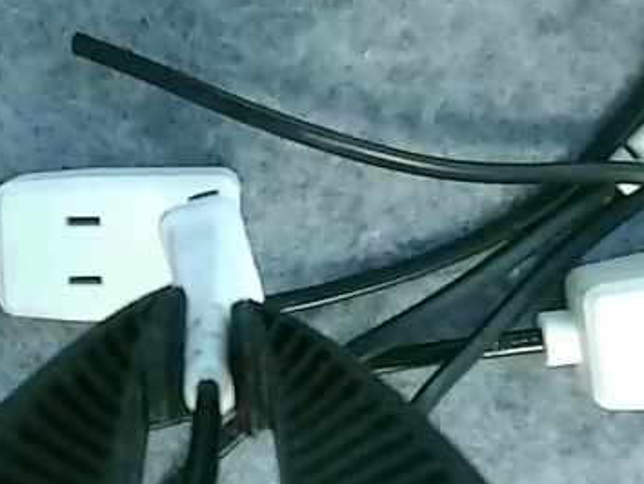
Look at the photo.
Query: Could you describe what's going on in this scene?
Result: A dark, ridged two-fingered gripper is holding a white plug with a black cord over one end of a white power outlet block. Several black cables run across the mottled blue-grey surface, and another white block with a cable attached is partly visible on the right.
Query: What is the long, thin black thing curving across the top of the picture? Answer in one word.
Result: Cable
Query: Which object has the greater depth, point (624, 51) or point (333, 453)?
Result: point (624, 51)
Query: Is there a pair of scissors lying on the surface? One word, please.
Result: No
